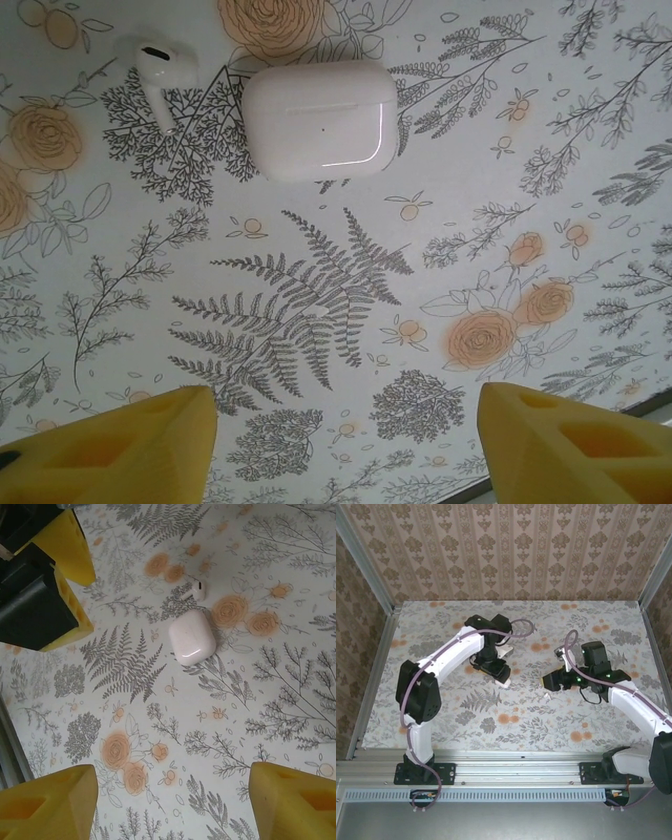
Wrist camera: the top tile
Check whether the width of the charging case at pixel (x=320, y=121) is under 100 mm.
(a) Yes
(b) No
(a)

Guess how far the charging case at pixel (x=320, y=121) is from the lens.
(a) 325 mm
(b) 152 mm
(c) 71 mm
(b)

